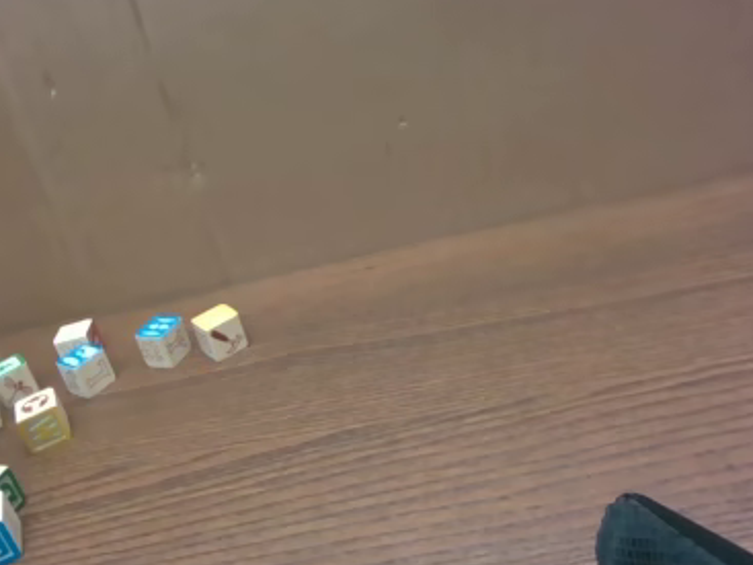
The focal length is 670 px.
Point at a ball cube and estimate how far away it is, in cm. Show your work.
Location: (161, 335)
Edge pixels: (153, 316), (173, 366)
Apparent span = √((173 - 153)² + (366 - 316)²) = 54 px
True span ≈ 4.4 cm
Depth = focal length · true span / apparent span = 670 · 4.4 / 54 = 54.6 cm
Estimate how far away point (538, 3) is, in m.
0.52
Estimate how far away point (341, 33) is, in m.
0.55
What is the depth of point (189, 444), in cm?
43.8
